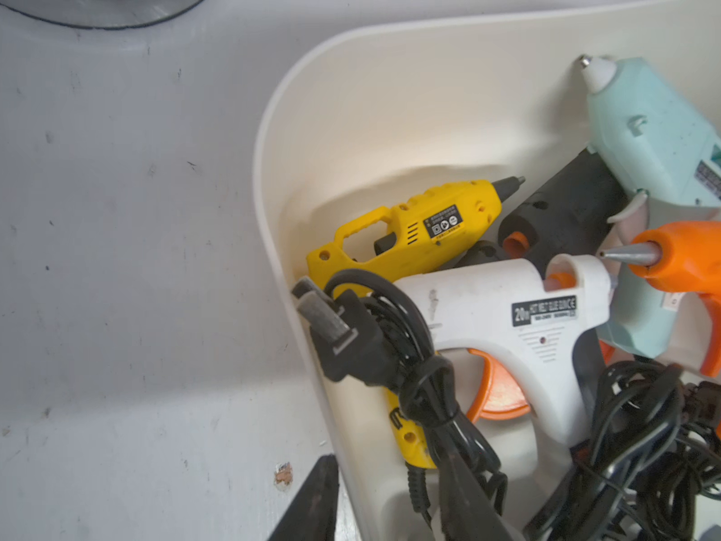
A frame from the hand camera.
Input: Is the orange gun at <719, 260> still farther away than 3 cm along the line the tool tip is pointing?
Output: Yep
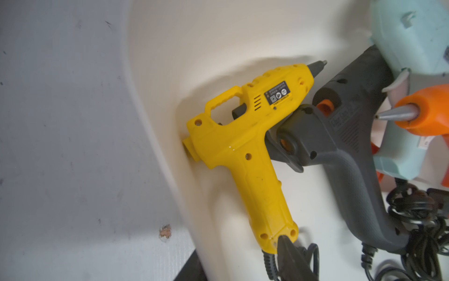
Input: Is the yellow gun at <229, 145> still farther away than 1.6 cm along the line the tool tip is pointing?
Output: Yep
